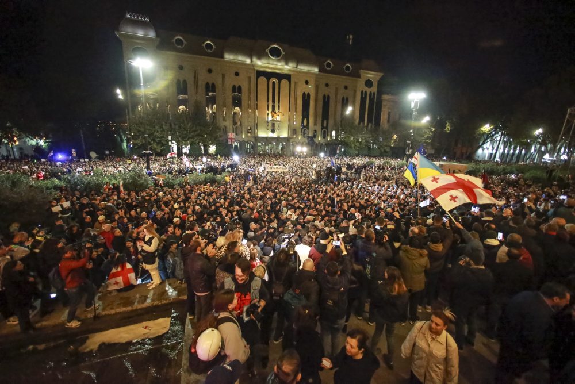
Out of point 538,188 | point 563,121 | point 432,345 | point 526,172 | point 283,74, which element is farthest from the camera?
point 283,74

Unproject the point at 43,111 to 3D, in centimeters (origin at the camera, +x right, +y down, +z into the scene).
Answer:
(-2958, -972, 3262)

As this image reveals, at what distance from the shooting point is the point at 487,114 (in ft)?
135

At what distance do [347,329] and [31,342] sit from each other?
5277 millimetres

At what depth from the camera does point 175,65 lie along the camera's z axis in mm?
41469

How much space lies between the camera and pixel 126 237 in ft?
22.2

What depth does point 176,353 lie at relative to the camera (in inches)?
168

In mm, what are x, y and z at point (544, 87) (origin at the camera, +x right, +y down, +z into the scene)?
(29621, -12107, 31062)

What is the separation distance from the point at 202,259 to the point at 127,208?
808 cm

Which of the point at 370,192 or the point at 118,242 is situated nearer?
the point at 118,242

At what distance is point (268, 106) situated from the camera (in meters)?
48.8

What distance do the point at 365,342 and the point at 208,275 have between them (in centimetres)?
264

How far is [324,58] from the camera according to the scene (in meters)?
52.8

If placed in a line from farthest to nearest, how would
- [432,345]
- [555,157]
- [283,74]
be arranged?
[283,74]
[555,157]
[432,345]

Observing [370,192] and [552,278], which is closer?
[552,278]

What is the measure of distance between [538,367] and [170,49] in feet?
160

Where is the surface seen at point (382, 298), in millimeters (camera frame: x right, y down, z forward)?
(1290, 1447, 3672)

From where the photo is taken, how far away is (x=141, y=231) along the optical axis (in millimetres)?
6449

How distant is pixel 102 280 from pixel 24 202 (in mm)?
6479

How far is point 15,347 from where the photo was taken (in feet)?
14.2

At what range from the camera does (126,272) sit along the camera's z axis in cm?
559

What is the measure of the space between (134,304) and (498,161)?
2093 inches

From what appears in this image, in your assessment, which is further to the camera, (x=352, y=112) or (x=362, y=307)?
(x=352, y=112)
